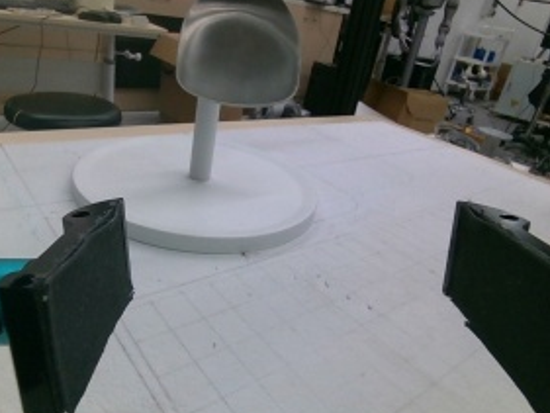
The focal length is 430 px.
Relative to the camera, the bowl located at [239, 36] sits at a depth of 286 millimetres.
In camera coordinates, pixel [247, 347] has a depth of 219 millimetres.
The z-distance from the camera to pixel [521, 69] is 3986 millimetres.
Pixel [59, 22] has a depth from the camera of 1378 millimetres.
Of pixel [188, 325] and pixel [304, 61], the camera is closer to pixel [188, 325].
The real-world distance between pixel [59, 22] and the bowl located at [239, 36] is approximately 1394 millimetres.
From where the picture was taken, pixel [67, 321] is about 70 millimetres away.
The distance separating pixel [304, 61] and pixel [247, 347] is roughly 3491 millimetres.
